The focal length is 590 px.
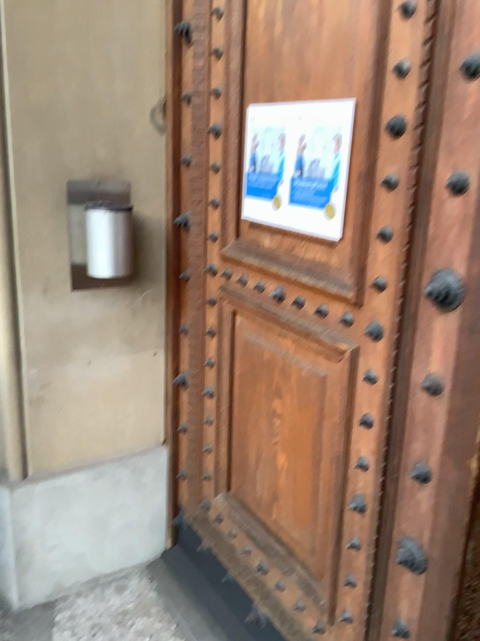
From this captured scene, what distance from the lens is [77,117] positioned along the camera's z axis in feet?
5.80

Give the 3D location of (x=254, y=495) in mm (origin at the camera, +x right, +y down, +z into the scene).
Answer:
(43, 534, 1810)

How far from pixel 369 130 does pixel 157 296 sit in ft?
3.57

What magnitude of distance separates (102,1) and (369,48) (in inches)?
37.8

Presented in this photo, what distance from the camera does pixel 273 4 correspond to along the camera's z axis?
1.43 metres

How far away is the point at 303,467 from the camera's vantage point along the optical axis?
5.15 ft

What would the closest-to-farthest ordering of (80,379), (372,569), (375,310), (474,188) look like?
(474,188), (375,310), (372,569), (80,379)

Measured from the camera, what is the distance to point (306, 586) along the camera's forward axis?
1615 millimetres

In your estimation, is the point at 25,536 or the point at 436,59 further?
the point at 25,536

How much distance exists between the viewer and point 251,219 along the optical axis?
1625 millimetres

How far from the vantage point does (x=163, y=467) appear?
7.37ft

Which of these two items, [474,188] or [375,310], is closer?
[474,188]

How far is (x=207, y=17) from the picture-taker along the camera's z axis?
5.44 feet

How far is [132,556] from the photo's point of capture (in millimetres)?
2270

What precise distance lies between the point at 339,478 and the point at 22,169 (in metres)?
1.25

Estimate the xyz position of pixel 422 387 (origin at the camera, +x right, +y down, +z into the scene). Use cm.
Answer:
(35, 13, 114)

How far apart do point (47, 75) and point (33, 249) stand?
1.69ft

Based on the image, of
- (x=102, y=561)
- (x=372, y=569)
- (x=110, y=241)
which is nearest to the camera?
(x=372, y=569)

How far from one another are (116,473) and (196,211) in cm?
100

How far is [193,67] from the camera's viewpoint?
1.74m

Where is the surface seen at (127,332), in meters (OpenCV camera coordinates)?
(-0.39, 0.04, 2.04)

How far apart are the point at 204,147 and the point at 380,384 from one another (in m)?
0.93

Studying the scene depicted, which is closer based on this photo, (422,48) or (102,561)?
(422,48)
